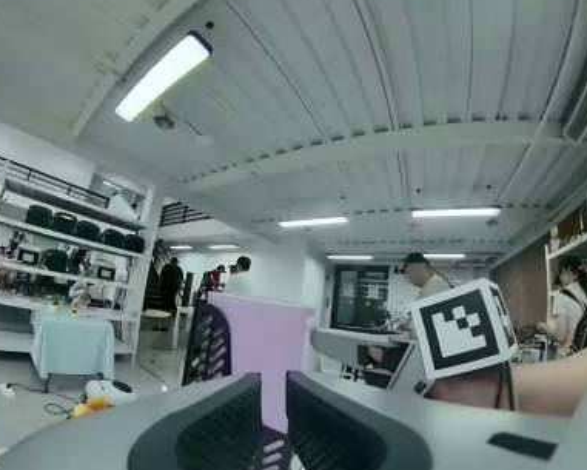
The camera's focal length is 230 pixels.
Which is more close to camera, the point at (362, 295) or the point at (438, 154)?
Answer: The point at (438, 154) is closer to the camera.
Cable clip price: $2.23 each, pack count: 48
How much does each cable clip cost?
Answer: Each cable clip costs $2.23.
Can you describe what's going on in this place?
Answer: This is a bright indoor workspace with a white ribbed ceiling and long light fixtures. Several people are standing around in the background, and shelves on the left hold rows of dark cases or bags. Two dark gripper fingers show at the bottom, near a pinkish-purple panel.
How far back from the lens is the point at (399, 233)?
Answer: I'd say 16.2 feet.
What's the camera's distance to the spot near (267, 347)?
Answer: Roughly 1.1 feet.
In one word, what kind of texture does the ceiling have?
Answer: Ribbed
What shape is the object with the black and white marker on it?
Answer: A cube-like box
